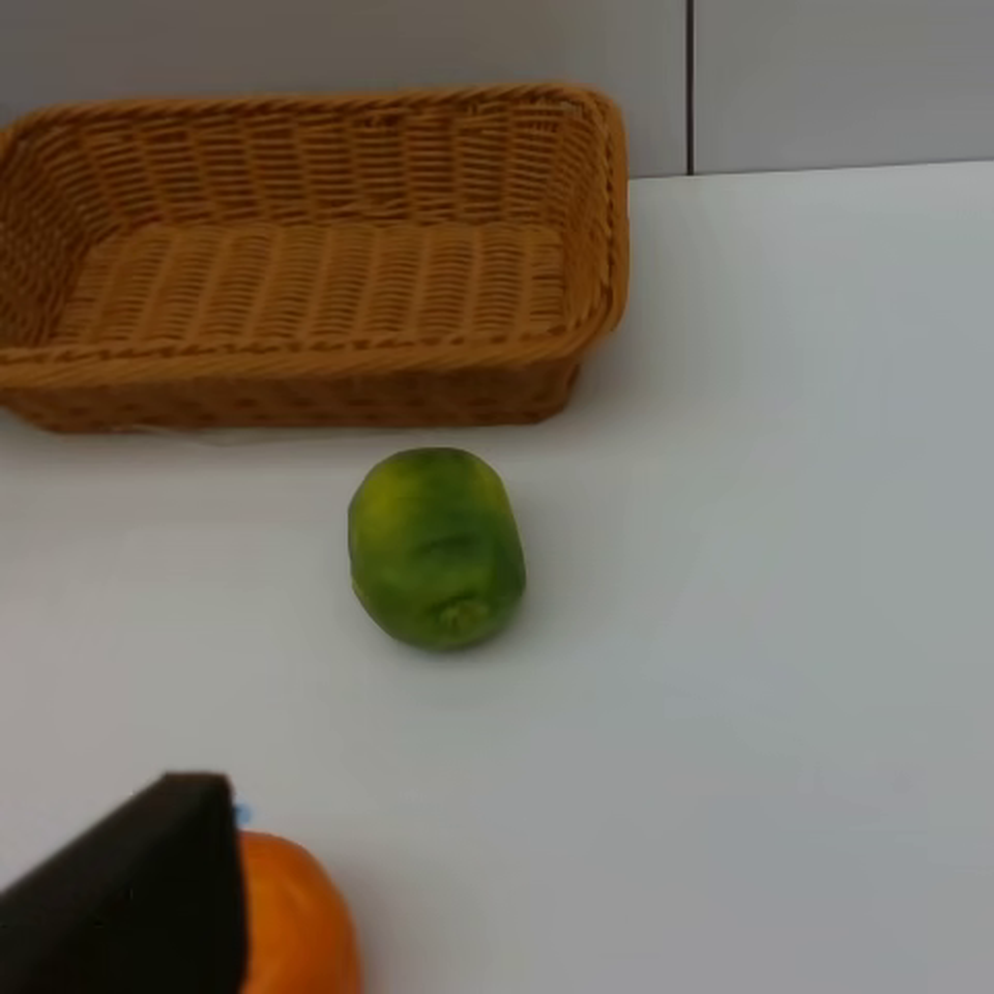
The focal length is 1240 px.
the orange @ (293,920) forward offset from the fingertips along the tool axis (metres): 0.172
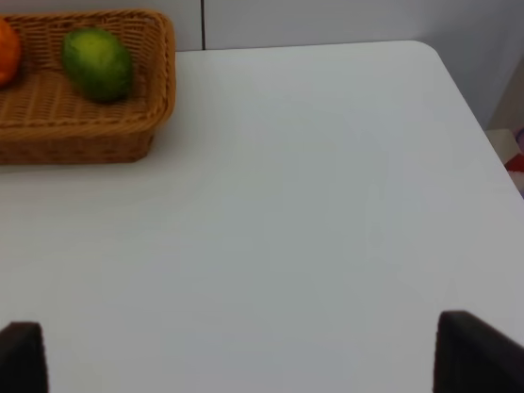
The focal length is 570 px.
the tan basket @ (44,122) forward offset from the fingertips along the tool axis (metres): 0.369
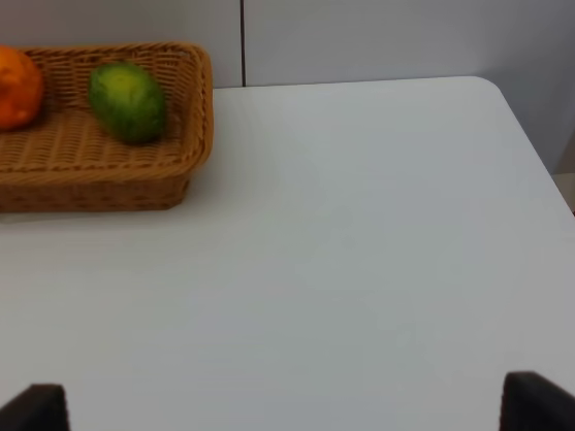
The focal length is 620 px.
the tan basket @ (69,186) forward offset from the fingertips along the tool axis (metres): 0.363
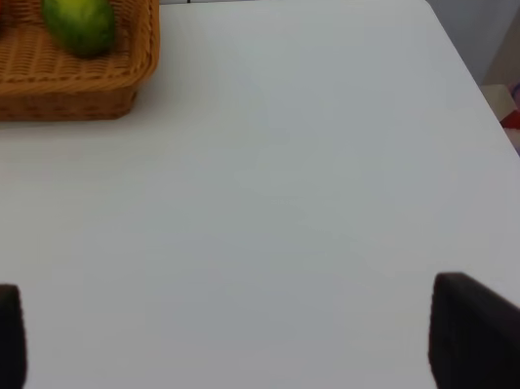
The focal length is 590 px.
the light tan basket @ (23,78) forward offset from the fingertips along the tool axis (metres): 0.369
